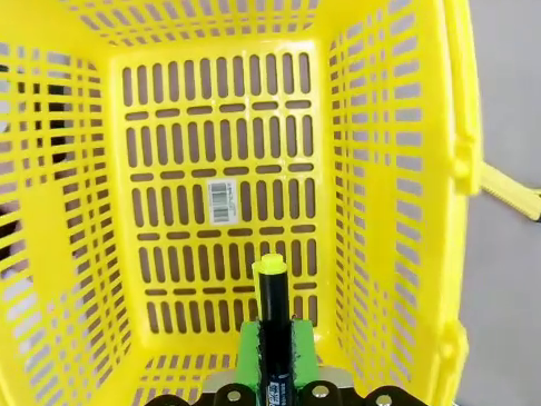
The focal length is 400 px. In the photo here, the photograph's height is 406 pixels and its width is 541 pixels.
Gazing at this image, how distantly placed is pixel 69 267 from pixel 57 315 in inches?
1.45

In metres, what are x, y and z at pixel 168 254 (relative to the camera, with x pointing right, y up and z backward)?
(-0.091, -0.045, -0.351)

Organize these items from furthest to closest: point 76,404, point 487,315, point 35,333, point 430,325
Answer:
1. point 487,315
2. point 76,404
3. point 35,333
4. point 430,325

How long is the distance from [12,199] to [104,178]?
0.395ft

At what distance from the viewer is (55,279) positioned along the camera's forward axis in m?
0.240

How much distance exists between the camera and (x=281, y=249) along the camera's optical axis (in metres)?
0.353

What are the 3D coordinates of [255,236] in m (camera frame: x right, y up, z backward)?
(-0.013, -0.029, -0.350)

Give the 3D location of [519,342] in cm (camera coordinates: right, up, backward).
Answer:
(29.1, -15.8, -38.7)

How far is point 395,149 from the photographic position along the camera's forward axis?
21.1 centimetres

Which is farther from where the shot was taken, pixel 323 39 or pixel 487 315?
pixel 487 315

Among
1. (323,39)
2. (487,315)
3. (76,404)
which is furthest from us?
(487,315)

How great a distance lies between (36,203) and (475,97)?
0.250 metres

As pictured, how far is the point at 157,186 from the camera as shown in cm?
34.0

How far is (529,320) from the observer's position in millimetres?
382

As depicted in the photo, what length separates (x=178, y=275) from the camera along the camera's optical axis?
13.97 inches

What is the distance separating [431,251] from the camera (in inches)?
7.10

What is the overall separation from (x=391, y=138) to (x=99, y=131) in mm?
229

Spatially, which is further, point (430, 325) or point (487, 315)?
point (487, 315)

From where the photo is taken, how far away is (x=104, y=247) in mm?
313

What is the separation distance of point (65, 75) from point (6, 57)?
6.7 cm

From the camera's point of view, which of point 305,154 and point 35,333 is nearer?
point 35,333

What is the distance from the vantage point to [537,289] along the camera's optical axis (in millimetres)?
376
